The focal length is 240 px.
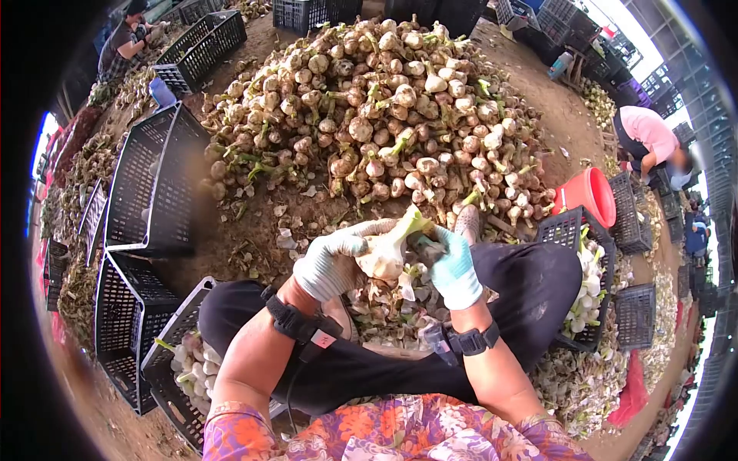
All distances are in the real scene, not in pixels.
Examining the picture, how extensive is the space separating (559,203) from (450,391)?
83.7 cm

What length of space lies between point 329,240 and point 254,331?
14.8 centimetres

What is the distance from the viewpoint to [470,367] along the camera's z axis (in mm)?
277

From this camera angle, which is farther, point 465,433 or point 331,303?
point 331,303

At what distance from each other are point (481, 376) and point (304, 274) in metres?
0.27

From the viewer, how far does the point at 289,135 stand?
57.2 centimetres

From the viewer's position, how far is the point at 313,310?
281 mm

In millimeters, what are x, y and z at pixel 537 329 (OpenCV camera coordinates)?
(227, 142, 295)

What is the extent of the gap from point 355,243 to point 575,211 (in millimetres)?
766

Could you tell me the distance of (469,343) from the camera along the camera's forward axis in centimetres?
26.8

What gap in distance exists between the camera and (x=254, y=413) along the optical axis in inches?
6.57

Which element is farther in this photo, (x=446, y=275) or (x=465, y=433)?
(x=446, y=275)

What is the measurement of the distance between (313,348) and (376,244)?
0.548 feet

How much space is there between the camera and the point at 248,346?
222mm

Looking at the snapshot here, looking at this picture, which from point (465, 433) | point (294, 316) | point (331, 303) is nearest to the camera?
point (465, 433)

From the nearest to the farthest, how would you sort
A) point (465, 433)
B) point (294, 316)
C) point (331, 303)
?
point (465, 433), point (294, 316), point (331, 303)

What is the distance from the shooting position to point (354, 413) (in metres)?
0.24

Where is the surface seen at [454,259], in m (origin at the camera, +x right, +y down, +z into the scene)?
(0.076, 0.027, 0.278)

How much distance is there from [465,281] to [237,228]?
0.63 meters

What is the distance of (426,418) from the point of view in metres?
0.23

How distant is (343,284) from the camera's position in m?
0.28

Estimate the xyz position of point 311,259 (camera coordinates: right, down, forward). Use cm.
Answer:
(-8.8, 2.4, 25.4)

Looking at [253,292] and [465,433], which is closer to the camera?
[465,433]
